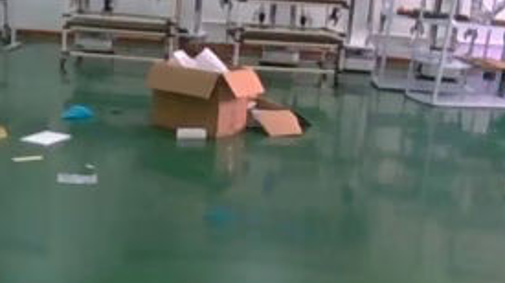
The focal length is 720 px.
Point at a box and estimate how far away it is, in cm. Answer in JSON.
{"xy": [191, 98], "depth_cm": 436.3}
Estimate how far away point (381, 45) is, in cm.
681.0
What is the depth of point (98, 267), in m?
2.667
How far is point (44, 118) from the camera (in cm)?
468.1
